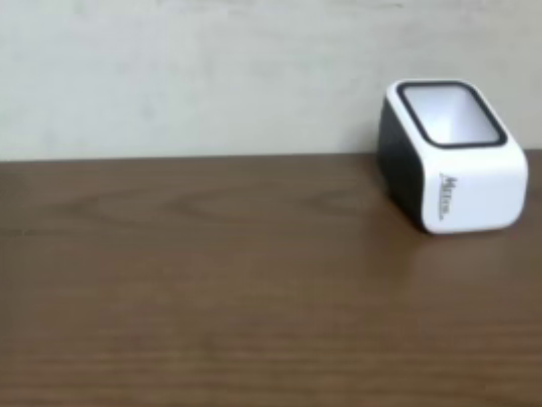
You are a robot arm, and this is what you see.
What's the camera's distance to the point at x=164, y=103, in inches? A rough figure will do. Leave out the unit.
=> 24
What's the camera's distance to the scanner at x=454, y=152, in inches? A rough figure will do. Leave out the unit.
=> 20
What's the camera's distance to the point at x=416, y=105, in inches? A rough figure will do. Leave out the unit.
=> 21
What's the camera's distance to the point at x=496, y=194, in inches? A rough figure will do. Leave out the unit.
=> 20
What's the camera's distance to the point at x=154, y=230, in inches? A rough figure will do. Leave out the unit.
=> 20
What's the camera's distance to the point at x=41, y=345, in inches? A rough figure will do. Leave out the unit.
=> 15
